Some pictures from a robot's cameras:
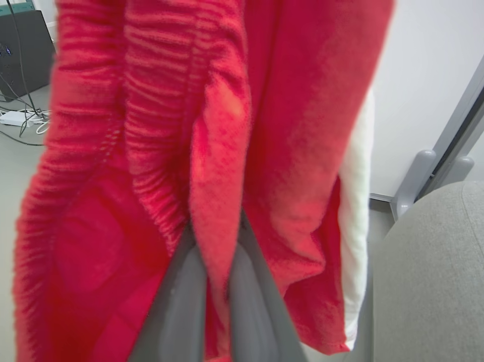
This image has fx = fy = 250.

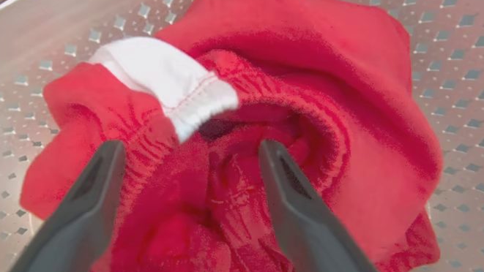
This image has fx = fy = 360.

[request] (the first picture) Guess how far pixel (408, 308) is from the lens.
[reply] 0.33 metres
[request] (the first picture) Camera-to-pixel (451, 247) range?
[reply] 0.31 metres
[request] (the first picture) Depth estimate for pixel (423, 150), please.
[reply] 0.61 metres
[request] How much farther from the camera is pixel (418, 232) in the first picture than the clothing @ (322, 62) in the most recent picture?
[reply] 0.25 metres
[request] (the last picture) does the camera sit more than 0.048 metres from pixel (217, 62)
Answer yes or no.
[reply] yes
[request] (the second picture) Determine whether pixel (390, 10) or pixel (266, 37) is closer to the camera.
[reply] pixel (266, 37)
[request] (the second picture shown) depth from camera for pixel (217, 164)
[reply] 0.14 metres
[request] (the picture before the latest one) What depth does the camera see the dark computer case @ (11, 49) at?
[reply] 1.23 metres
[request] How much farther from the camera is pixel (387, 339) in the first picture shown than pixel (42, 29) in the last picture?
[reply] 0.23 metres
